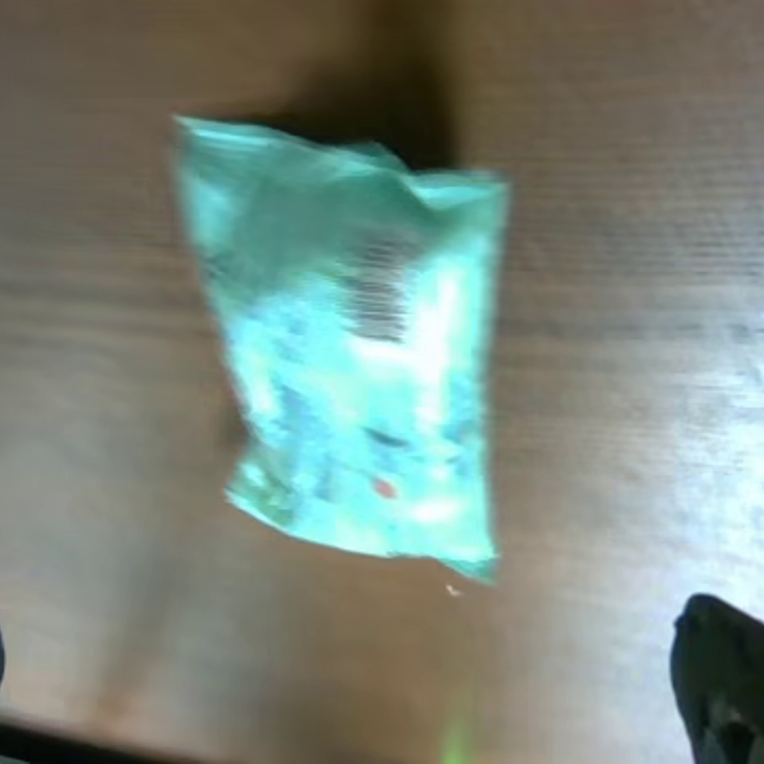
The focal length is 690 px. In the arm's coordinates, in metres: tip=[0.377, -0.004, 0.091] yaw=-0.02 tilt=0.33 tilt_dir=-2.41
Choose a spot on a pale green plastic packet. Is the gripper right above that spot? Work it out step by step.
Pale green plastic packet: at (346, 245)
Where the gripper would land: (407, 360)
Gap right in the image: about -0.014 m
Gap up in the image: about 0.024 m
Image right, in the arm's axes = (cos(yaw), sin(yaw)) = (cos(-0.02), sin(-0.02)) = (1.000, -0.020)
Image up, in the arm's axes = (-sin(yaw), cos(yaw)) = (0.020, 1.000)
Move = gap right * image right + gap up * image up = -0.014 * (1.000, -0.020) + 0.024 * (0.020, 1.000) = (-0.014, 0.024) m
Goal = tip + move = (0.377, -0.004) + (-0.014, 0.024) = (0.363, 0.020) m
Distance to move = sqrt((-0.014)^2 + 0.024^2) = 0.028 m
Lined up (within 0.02 m)? 0.028 >= 0.02, so no
